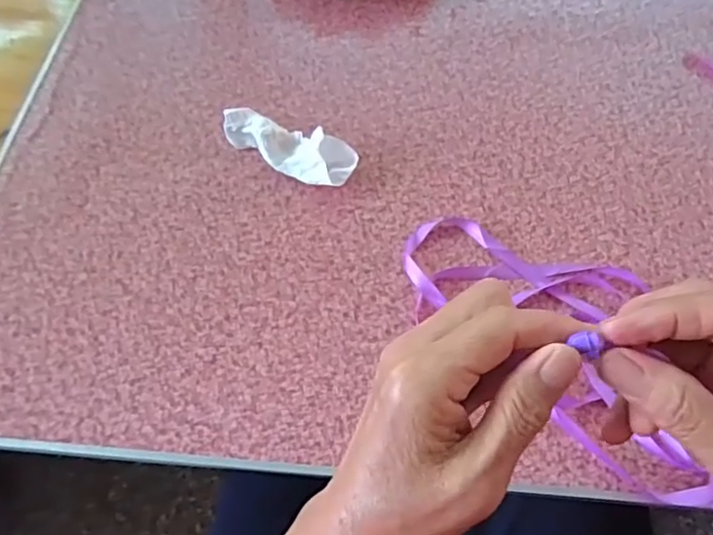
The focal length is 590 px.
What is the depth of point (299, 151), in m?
0.450
